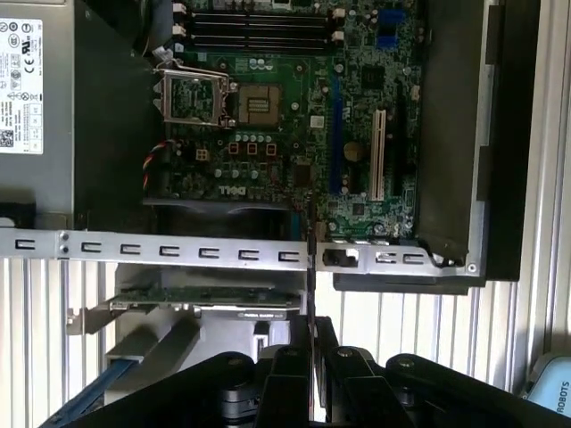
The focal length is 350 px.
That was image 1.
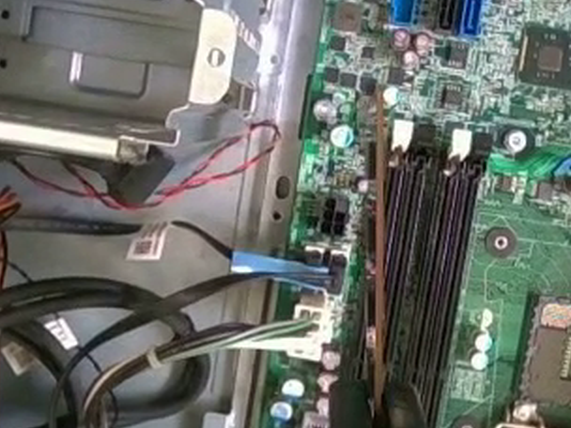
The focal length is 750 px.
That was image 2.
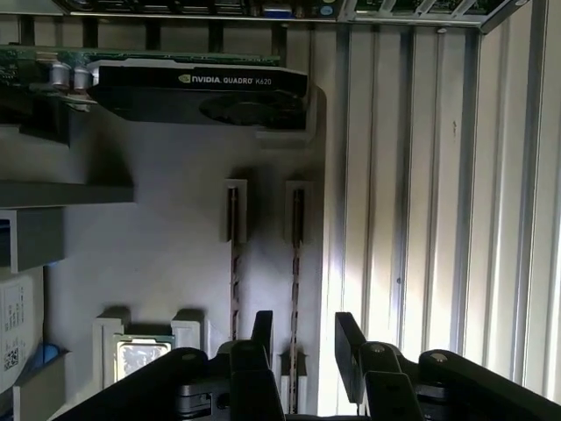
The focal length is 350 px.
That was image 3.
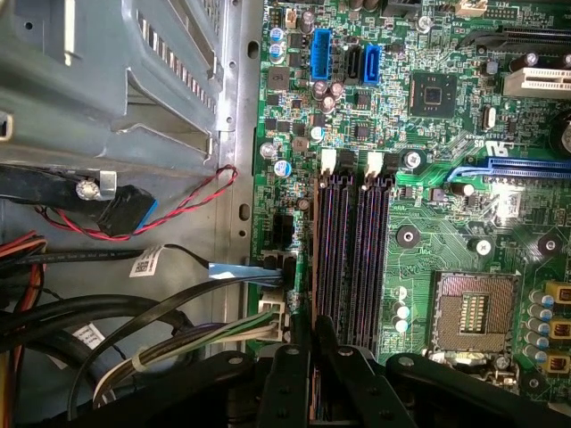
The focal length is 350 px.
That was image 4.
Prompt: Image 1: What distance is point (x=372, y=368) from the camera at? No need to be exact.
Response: 11 centimeters

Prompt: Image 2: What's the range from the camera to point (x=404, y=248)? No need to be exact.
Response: 27 centimeters

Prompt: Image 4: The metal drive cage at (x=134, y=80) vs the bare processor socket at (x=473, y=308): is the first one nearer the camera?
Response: Yes

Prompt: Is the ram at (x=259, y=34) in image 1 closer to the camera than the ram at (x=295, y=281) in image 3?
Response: No

